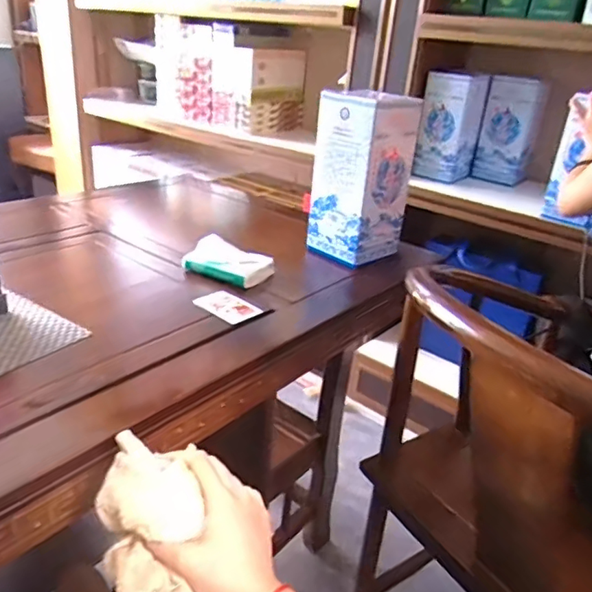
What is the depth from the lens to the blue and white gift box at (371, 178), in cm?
95.0
